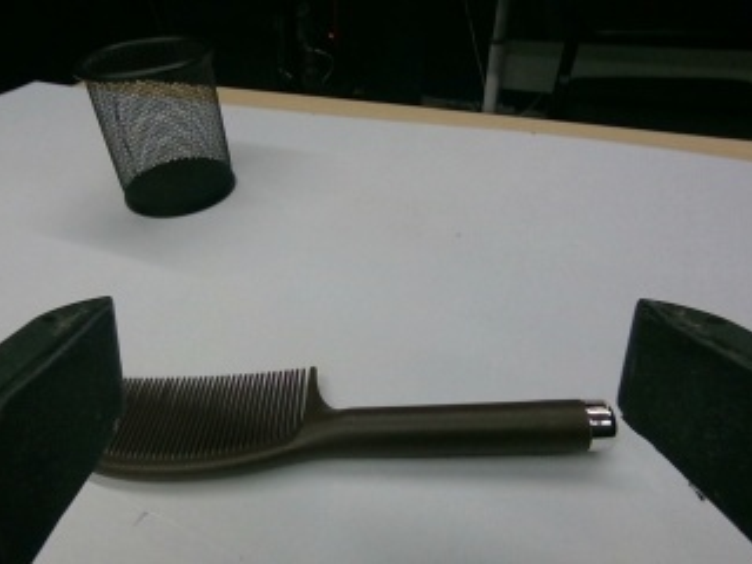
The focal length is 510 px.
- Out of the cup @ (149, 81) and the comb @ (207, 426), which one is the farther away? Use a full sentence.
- Out of the cup @ (149, 81) and the comb @ (207, 426), the one further from the camera is the cup.
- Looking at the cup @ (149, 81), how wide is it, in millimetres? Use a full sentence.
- The true width of the cup @ (149, 81) is 73 mm.
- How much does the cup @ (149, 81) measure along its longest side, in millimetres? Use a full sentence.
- Measured along its longest side, the cup @ (149, 81) is about 124 mm.
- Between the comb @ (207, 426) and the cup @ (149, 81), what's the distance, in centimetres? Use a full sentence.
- A string stretched from the comb @ (207, 426) to the cup @ (149, 81) would measure 20.5 cm.
